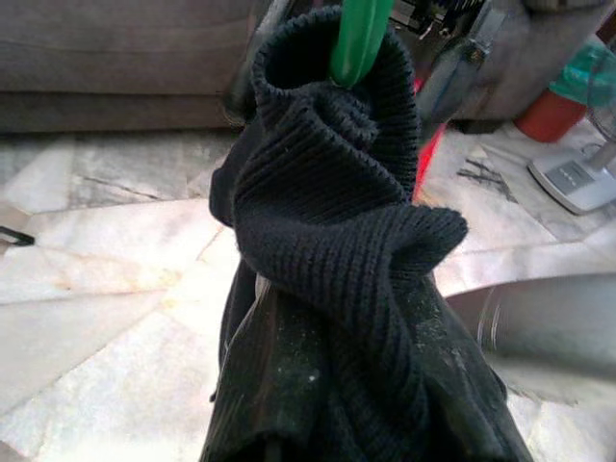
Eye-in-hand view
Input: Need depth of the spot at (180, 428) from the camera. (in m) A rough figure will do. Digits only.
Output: 0.70
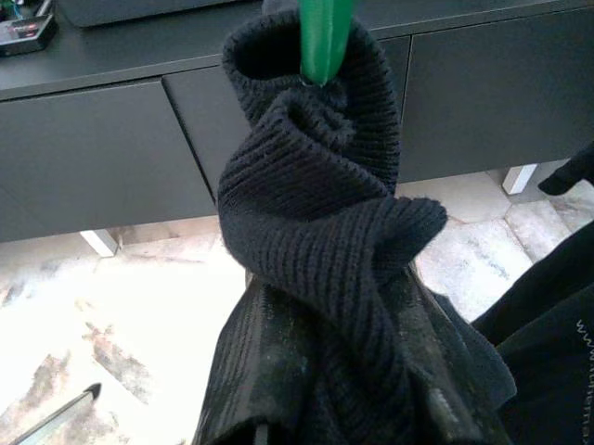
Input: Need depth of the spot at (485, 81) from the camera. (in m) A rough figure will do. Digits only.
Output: 0.57
